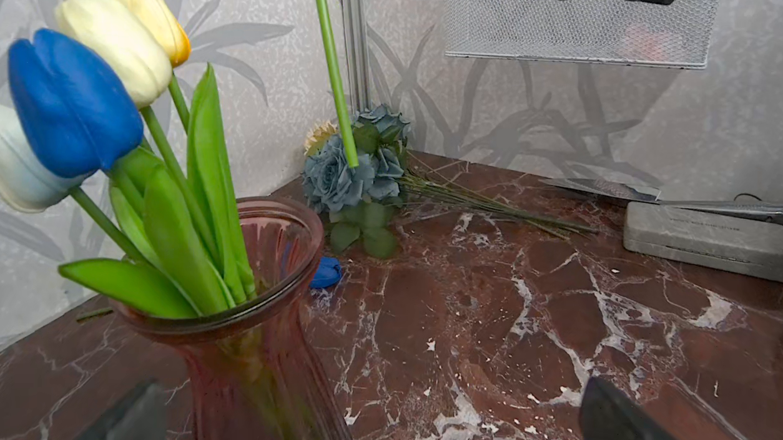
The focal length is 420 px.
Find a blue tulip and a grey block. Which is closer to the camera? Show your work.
Blue tulip: pixel (80, 120), depth ≈ 12.7 cm
Grey block: pixel (750, 248), depth ≈ 46.0 cm
Compare the depths: 12.7 < 46.0
Closer: blue tulip
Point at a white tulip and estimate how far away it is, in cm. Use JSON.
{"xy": [30, 188], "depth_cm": 16.5}
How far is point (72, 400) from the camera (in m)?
0.40
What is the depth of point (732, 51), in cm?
57.1
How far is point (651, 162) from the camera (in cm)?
67.1
